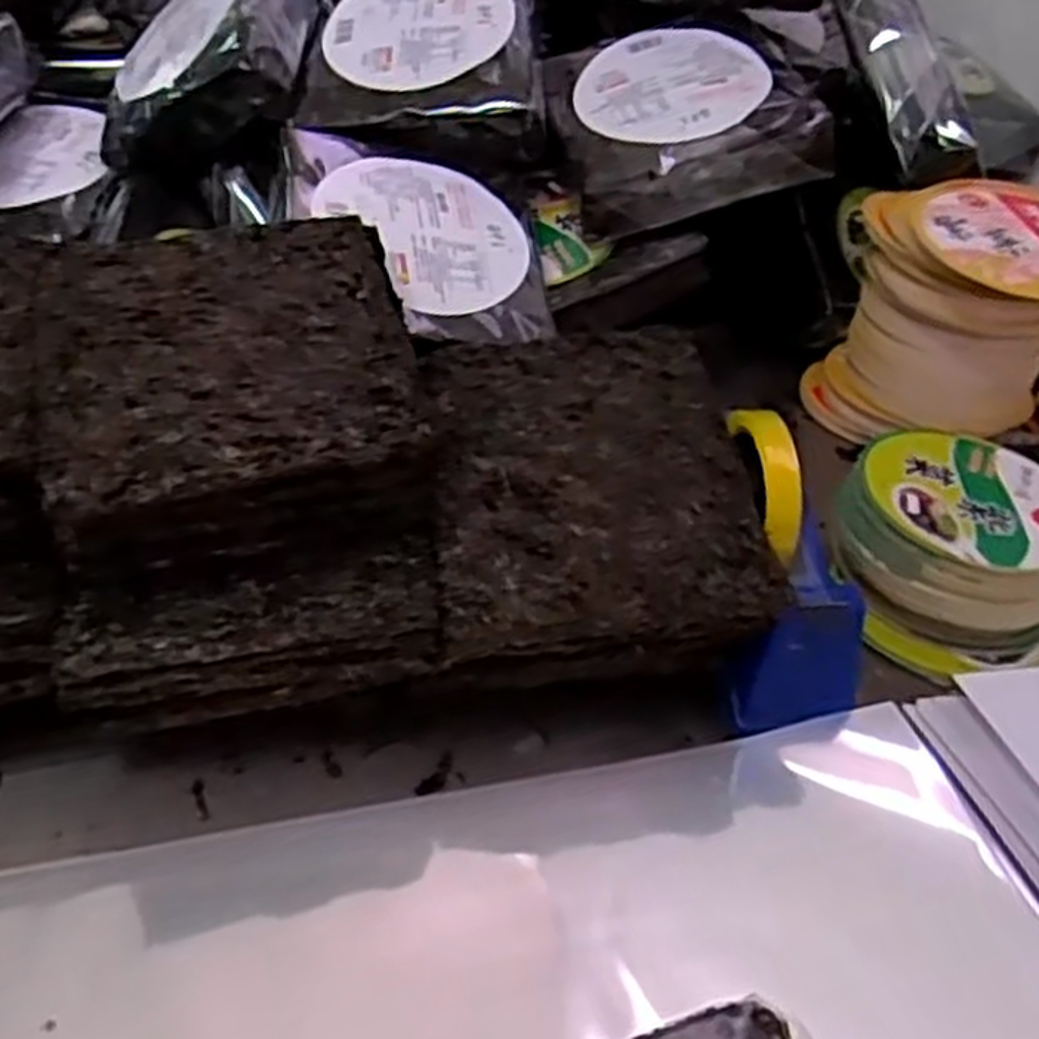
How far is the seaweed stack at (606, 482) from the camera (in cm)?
59.5
